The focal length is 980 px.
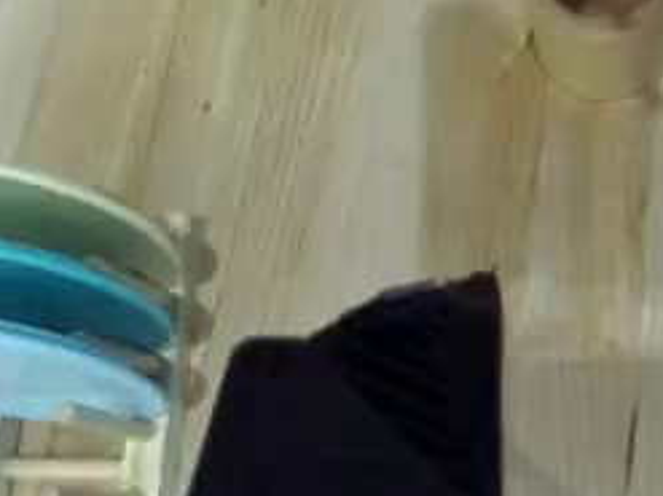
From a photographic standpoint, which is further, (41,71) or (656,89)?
(41,71)

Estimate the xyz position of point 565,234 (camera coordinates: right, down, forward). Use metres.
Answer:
(0.092, -0.005, 0.379)

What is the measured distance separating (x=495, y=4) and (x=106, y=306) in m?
0.204

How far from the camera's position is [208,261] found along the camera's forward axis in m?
0.417

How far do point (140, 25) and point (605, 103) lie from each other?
211 millimetres

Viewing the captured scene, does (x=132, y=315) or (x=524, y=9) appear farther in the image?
(x=524, y=9)

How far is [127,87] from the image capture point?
0.451m

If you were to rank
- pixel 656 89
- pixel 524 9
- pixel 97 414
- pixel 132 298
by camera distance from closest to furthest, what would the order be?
pixel 132 298 → pixel 97 414 → pixel 656 89 → pixel 524 9

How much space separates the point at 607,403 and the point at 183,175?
20.1 cm

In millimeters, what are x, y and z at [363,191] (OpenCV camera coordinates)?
(14, -23, 407)

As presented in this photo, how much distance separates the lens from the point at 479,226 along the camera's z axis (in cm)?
39.0

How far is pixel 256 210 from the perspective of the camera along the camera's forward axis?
418mm

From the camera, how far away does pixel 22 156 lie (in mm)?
455

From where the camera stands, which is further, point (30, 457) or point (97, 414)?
point (30, 457)

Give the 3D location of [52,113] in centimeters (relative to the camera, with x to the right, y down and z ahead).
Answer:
(-12.0, -5.9, 45.7)

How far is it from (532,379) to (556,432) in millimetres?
22

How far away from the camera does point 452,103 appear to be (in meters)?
0.407

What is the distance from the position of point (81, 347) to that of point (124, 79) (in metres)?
0.172

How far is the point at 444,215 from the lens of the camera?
1.295 ft

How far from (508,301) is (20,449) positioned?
201mm

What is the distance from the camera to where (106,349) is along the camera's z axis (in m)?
0.342

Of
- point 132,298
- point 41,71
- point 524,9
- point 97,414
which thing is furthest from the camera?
point 41,71

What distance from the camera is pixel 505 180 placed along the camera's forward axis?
0.391 meters
